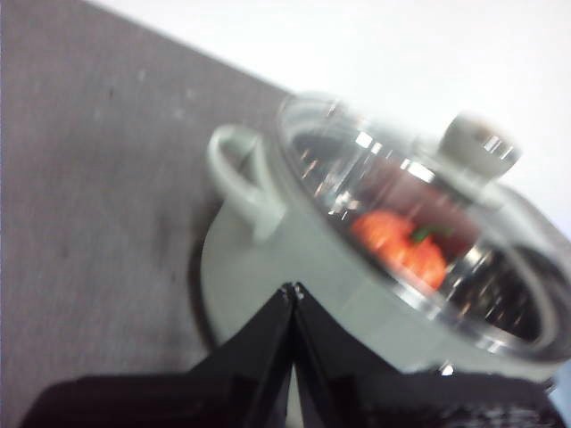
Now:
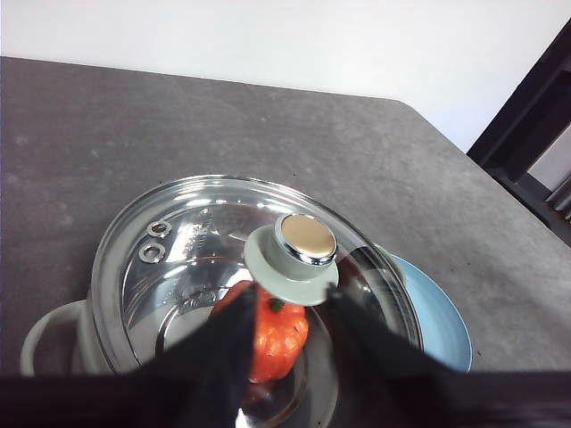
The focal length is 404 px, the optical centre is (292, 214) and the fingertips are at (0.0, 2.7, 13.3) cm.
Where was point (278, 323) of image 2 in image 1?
[412, 252]
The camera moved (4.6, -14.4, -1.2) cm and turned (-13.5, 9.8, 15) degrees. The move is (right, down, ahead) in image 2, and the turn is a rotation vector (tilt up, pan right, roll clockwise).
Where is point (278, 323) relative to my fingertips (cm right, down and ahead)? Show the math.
In image 1: (412, 252)
Lens distortion: small
Without the rotation = (412, 252) rotated by (13.5, -9.8, -15) degrees = (335, 135)
Disparity in y = 135 - 323 = -188 px
Pixels from centre = 135 - 214 = -79 px
Depth = (focal length × move down - pixels from centre × move ahead) / disparity = (404 × (-14.4) - (-79) × (-1.2)) / (-188) = (-5817.6 - 94.8) / (-188) = -5912.4 / (-188) = 31.4 cm
Right of the camera = (x - centre x) × depth / focal length = (278 - 292) × 31.4 / 404 = -1.1 cm
Down from the camera = (y - centre y) × depth / focal length = (323 - 214) × 31.4 / 404 = 8.5 cm
Offset = (right, down, depth) - fingertips = (-1.1, 8.5, 31.4) - (0.0, 2.7, 13.3) = (-1.1, 5.8, 18.1) cm
Between the fingers? no
